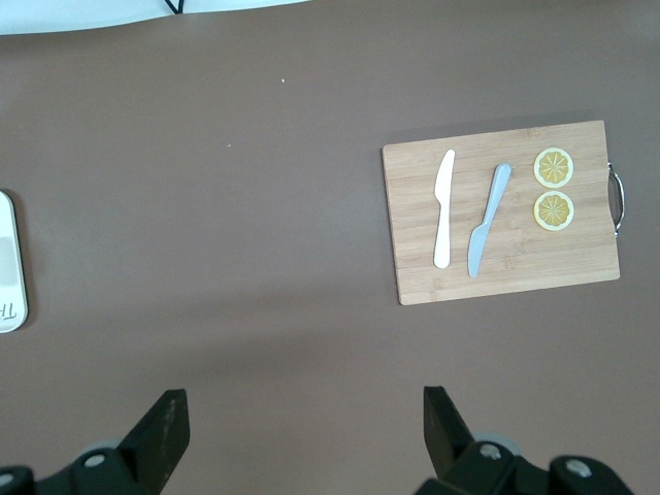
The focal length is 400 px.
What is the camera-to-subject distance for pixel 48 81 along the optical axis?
0.600 m

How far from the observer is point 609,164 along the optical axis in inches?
23.27

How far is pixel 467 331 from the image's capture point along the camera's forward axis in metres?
0.604

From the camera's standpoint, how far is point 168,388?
60.9 centimetres

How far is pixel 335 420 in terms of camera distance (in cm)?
60.9

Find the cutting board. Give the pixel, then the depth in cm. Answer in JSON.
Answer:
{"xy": [502, 226], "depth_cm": 58.8}

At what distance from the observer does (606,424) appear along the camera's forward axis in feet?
1.988

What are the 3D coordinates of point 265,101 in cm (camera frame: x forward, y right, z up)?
(59.9, -10.1, 22.2)

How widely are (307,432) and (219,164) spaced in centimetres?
43.1

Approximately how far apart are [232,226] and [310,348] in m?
0.219

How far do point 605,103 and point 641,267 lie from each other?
254 mm

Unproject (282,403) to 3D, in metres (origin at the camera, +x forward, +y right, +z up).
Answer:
(0.609, -0.077, -0.237)

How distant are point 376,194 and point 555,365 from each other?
378mm

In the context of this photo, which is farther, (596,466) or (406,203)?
(406,203)

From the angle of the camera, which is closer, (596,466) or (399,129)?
(596,466)

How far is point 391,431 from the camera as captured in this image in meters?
0.609

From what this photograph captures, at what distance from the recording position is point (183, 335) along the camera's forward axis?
1.993 feet
